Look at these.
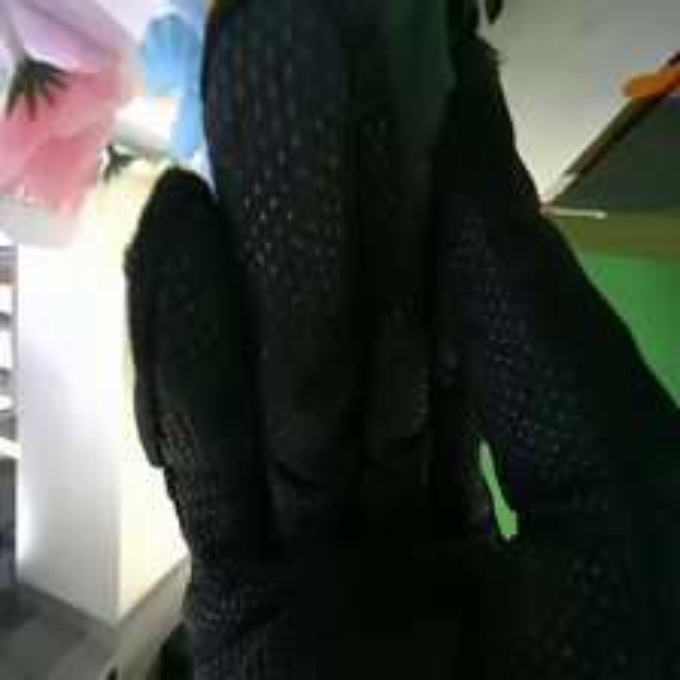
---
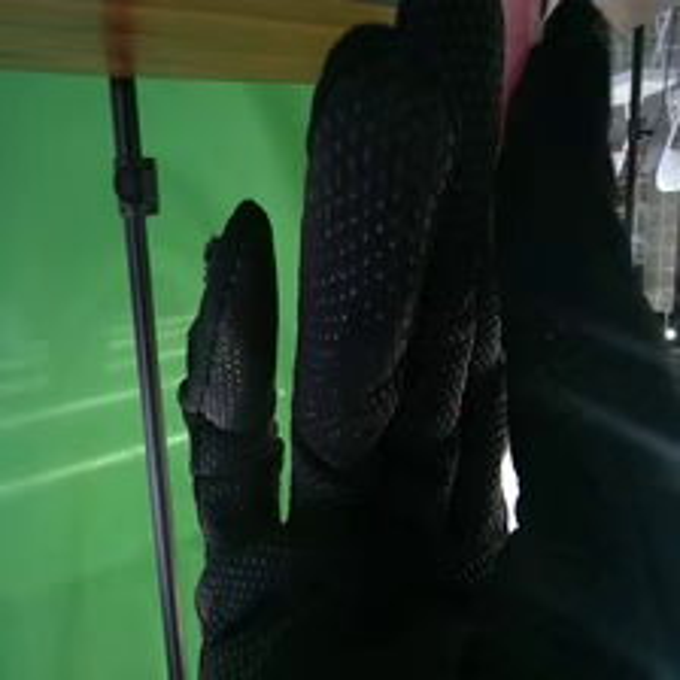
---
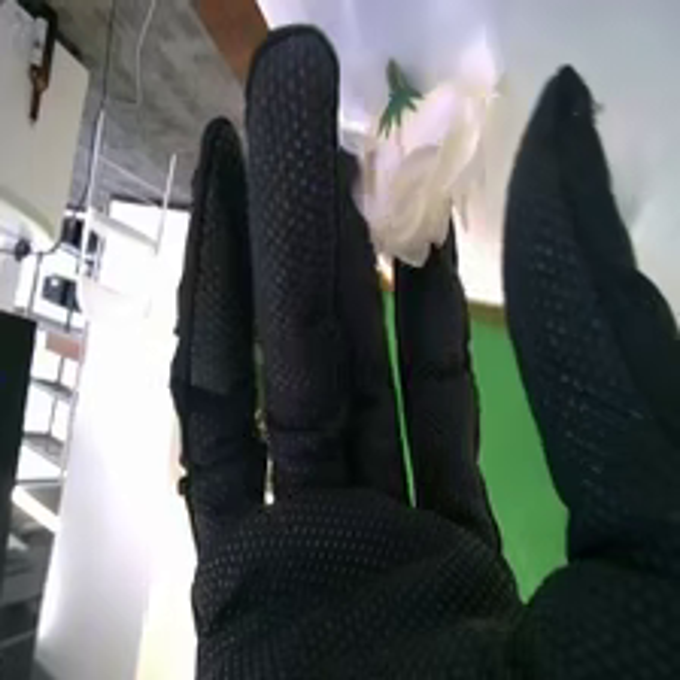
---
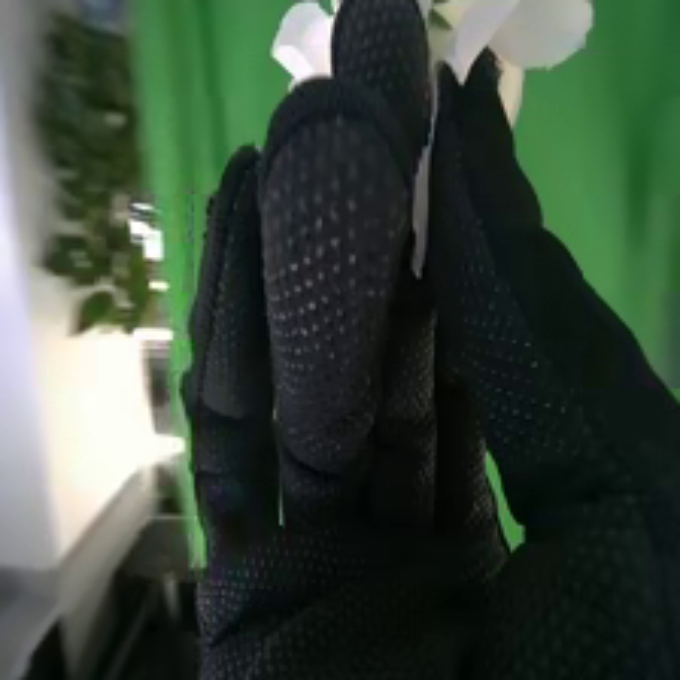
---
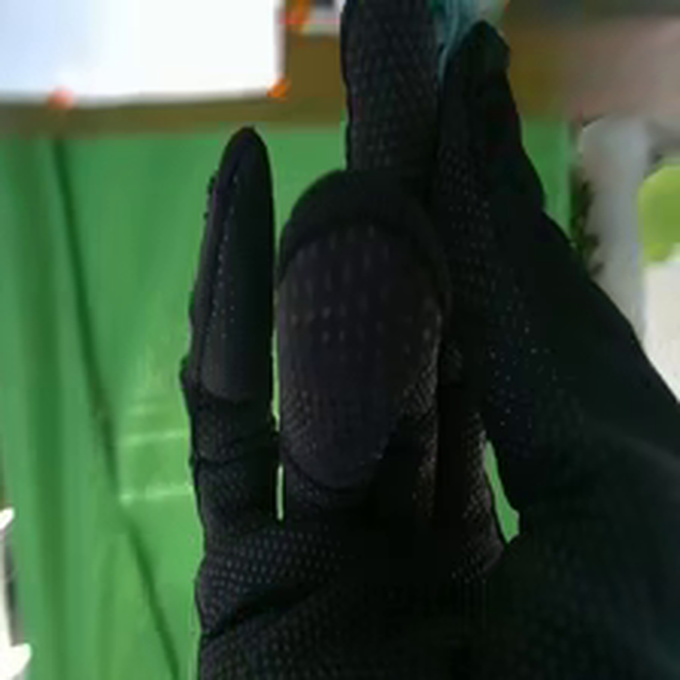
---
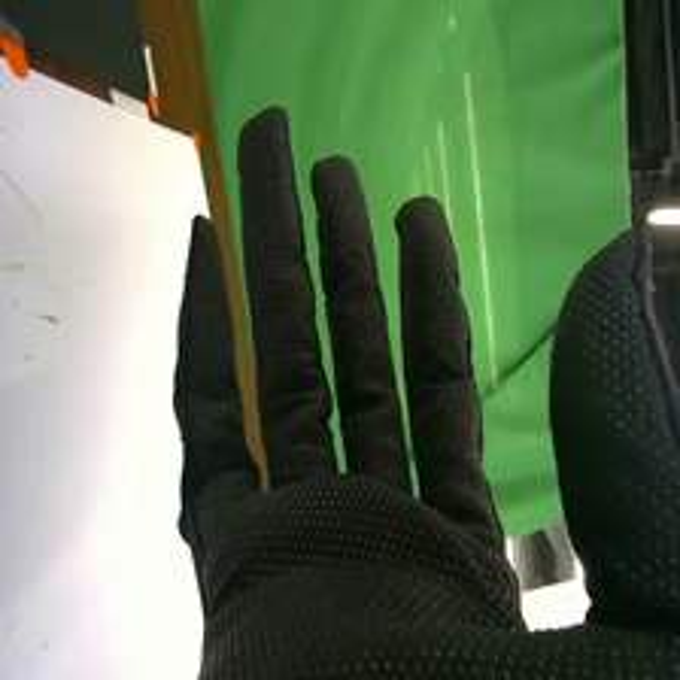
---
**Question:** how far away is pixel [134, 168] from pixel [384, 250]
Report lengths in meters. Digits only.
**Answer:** 1.07

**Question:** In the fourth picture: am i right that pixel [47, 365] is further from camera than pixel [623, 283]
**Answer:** yep

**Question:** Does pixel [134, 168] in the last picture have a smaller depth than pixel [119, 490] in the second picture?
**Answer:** yep

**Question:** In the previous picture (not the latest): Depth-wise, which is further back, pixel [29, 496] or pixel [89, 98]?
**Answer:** pixel [29, 496]

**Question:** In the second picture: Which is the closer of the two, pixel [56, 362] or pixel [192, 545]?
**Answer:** pixel [56, 362]

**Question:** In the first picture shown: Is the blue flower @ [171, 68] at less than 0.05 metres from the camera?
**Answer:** nope

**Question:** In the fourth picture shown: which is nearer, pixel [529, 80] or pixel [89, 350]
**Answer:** pixel [529, 80]

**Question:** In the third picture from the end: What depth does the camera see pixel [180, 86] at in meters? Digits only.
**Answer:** 1.16

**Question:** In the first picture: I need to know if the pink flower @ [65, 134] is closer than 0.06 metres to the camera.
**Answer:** nope

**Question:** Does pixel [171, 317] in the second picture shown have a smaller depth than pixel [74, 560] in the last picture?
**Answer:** nope

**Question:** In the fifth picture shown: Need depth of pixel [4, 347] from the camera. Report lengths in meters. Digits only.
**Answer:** 1.03

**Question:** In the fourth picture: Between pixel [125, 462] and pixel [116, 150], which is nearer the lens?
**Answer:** pixel [116, 150]

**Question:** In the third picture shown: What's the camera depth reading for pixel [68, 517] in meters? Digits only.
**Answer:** 2.78

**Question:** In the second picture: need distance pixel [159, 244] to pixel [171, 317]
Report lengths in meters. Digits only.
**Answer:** 0.13

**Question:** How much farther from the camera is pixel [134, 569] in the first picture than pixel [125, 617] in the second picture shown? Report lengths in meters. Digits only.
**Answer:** 1.69

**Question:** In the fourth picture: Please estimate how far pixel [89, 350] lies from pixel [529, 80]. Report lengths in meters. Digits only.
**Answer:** 3.17

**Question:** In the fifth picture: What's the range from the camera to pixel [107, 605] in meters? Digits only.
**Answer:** 1.14

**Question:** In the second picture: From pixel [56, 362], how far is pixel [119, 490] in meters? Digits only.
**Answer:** 0.29

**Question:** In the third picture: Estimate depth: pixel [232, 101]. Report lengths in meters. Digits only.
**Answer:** 1.88

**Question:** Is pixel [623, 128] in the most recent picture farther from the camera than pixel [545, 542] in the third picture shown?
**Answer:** yep

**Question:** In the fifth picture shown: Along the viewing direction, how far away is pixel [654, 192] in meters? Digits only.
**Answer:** 2.30

